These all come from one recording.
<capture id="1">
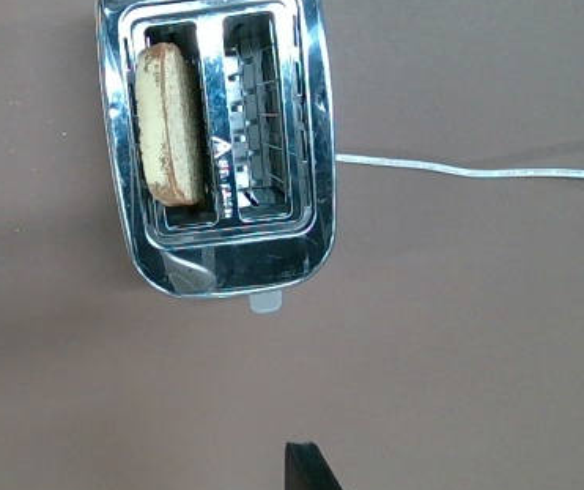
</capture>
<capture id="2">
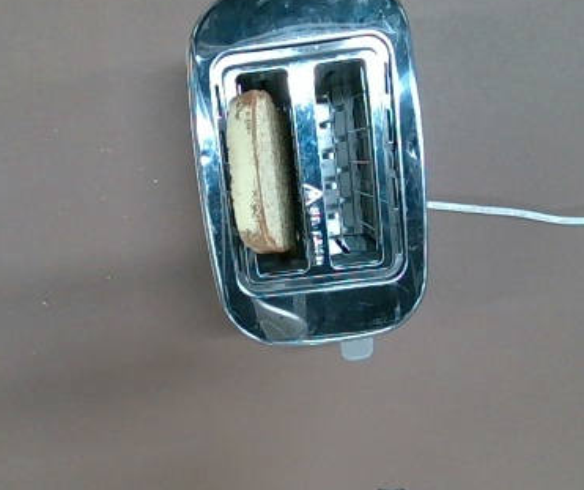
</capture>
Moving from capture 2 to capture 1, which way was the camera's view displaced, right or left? right
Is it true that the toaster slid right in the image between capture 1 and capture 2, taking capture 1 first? yes
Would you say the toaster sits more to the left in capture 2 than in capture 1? no
